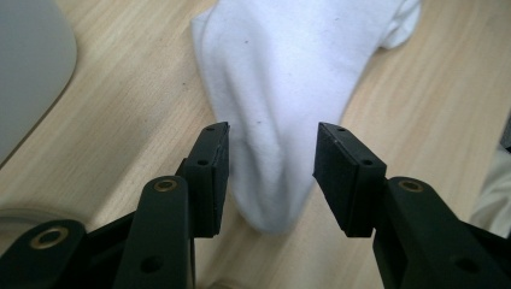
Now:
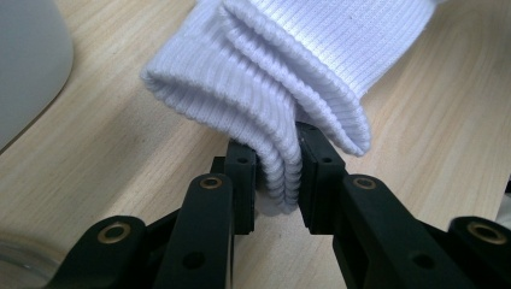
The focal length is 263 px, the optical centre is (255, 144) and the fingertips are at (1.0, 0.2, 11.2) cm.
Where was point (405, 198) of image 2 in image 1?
[394, 158]
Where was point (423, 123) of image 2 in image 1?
[412, 86]
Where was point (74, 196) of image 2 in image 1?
[90, 172]
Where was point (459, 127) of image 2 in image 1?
[450, 87]
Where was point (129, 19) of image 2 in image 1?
[123, 10]
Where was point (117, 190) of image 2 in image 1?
[126, 165]
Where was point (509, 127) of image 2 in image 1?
[503, 82]
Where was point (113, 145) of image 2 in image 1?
[119, 126]
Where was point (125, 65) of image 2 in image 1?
[124, 53]
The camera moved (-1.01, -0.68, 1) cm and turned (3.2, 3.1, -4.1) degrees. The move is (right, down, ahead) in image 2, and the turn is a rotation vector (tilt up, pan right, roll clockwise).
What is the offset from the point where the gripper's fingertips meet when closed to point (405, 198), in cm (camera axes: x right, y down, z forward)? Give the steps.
Same point in image 1: (394, 158)
Lens distortion: small
With the camera's turn undone = (394, 158) rotated by (-3.2, -3.1, 4.1) degrees = (375, 181)
Shift in x = 375 - 405 = -30 px
Pixels from centre = 375 - 255 = 120 px
Depth = (focal length * move right - pixels from centre * move ahead) / shift = (263 * (-1.01) - 120 * 1) / (-30) = (-265.63 - 120) / (-30) = -385.63 / (-30) = 12.9 cm
Right of the camera = (x - centre x) * depth / focal length = (405 - 255) * 12.9 / 263 = 7.4 cm
Down from the camera = (y - centre y) * depth / focal length = (198 - 144) * 12.9 / 263 = 2.6 cm
Offset = (right, down, depth) - fingertips = (7.4, 2.6, 12.9) - (1.0, 0.2, 11.2) = (6.4, 2.4, 1.7) cm
Would closing now pinch that exact spot? no
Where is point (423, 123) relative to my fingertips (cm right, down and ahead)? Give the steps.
Same point in image 1: (412, 86)
Lens distortion: small
With the camera's turn undone = (412, 86) rotated by (-3.2, -3.1, 4.1) degrees = (395, 113)
Shift in x = 395 - 423 = -28 px
Pixels from centre = 395 - 255 = 140 px
Depth = (focal length * move right - pixels from centre * move ahead) / shift = (263 * (-1.01) - 140 * 1) / (-28) = (-265.63 - 140) / (-28) = -405.63 / (-28) = 14.5 cm
Right of the camera = (x - centre x) * depth / focal length = (423 - 255) * 14.5 / 263 = 9.3 cm
Down from the camera = (y - centre y) * depth / focal length = (123 - 144) * 14.5 / 263 = -1.2 cm
Offset = (right, down, depth) - fingertips = (9.3, -1.2, 14.5) - (1.0, 0.2, 11.2) = (8.3, -1.4, 3.3) cm
Would closing now pinch that exact spot? no
